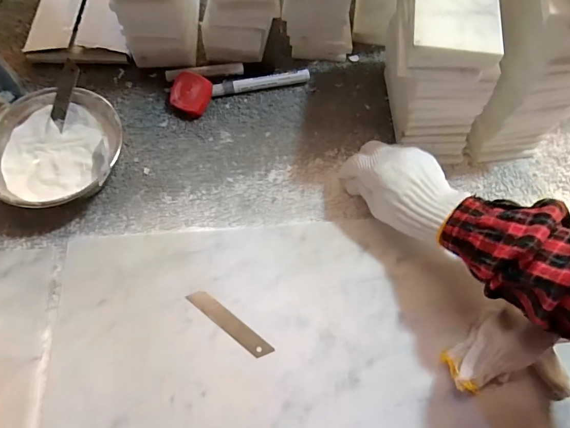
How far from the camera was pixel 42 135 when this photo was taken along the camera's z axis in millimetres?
461

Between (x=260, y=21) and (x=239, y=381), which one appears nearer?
(x=239, y=381)

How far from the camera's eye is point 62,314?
399mm

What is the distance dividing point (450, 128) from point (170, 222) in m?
0.34

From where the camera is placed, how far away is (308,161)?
485 mm

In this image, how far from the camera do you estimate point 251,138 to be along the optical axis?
0.50 m

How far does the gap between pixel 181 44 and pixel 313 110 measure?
0.19m

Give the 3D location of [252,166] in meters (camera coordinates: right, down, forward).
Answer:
(-0.040, -0.059, 0.482)

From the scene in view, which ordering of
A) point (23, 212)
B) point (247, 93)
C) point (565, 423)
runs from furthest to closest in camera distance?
1. point (247, 93)
2. point (23, 212)
3. point (565, 423)

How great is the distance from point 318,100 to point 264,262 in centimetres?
23.7

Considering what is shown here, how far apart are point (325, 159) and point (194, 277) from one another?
0.21 m

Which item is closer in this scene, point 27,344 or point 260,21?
point 27,344

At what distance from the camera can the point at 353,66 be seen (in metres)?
0.55

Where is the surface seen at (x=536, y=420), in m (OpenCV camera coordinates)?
(0.235, 0.192, 0.365)

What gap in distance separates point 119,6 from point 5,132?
0.19m

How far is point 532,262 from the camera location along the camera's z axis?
31.1cm

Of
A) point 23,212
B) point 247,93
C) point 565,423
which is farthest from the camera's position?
point 247,93

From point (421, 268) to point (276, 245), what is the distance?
15.8cm

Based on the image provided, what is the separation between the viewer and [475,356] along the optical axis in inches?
14.06

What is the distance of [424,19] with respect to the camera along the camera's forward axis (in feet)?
1.13

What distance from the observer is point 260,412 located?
0.36 metres

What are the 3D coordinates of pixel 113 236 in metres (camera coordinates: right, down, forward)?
(-0.190, 0.025, 0.435)

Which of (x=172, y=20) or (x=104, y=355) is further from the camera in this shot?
(x=172, y=20)
